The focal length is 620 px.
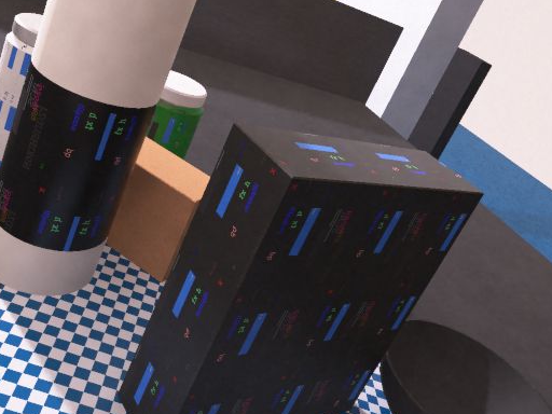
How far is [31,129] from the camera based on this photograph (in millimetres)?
394

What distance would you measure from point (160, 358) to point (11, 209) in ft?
0.495

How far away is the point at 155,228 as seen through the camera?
1.664 feet

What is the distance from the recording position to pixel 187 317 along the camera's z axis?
0.345 meters

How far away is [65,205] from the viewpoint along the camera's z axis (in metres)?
0.413

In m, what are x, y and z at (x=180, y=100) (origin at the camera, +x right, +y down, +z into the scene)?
(-0.094, -0.105, 0.606)

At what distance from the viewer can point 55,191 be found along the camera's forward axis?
0.407 meters

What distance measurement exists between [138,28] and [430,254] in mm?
234

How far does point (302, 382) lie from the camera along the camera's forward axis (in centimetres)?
41.0

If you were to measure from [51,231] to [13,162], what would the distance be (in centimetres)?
5.3

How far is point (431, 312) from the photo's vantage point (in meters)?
0.679

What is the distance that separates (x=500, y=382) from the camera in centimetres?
53.8

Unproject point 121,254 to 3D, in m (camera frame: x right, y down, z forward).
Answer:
(-0.131, 0.041, 0.529)

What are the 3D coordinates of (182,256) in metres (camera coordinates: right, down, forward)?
(-0.052, 0.027, 0.351)

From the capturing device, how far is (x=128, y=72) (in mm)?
379
